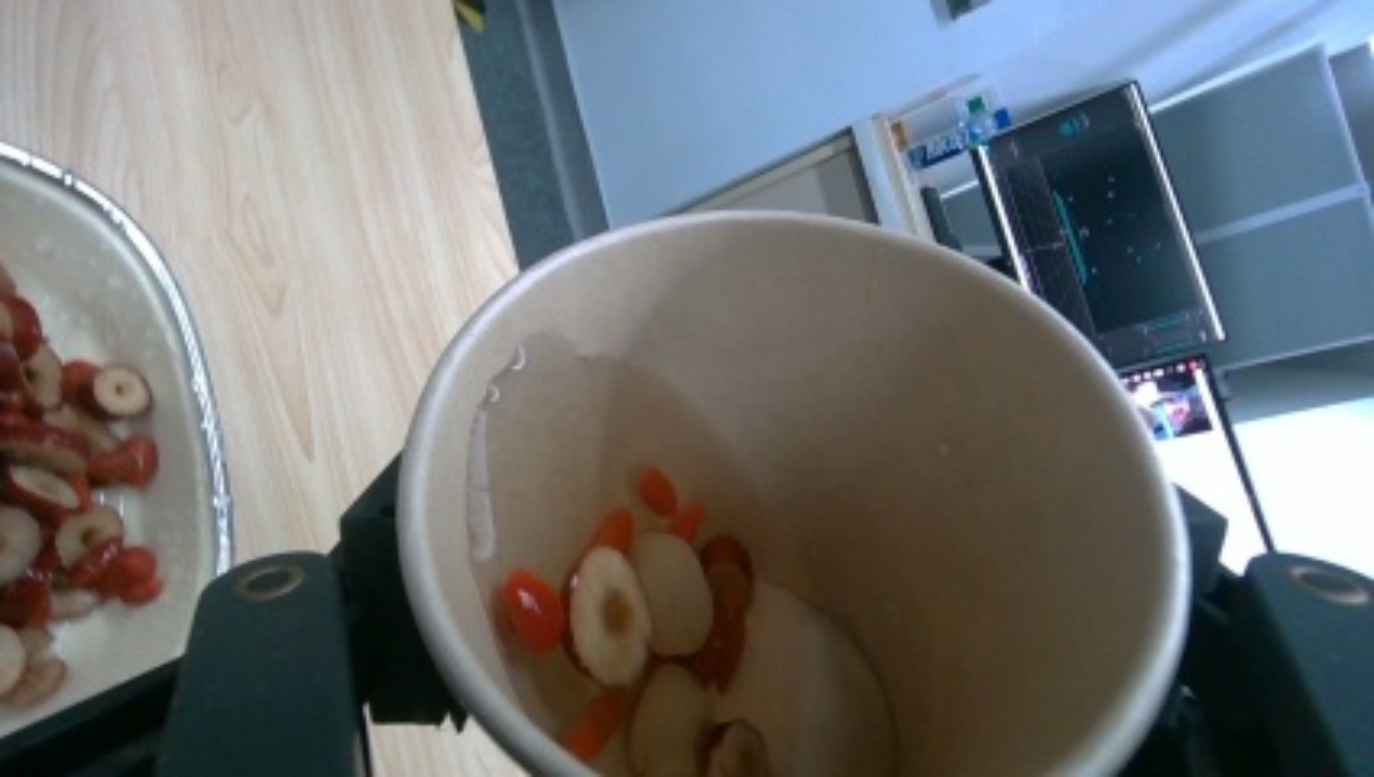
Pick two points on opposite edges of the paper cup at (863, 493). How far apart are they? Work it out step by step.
Actual size: about 7.6 cm
Edges: (400, 493), (1171, 493)
Size in the image = 1171 - 400 = 771 px
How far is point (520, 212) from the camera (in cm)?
152.1
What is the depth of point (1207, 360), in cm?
147.9
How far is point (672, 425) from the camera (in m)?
0.120
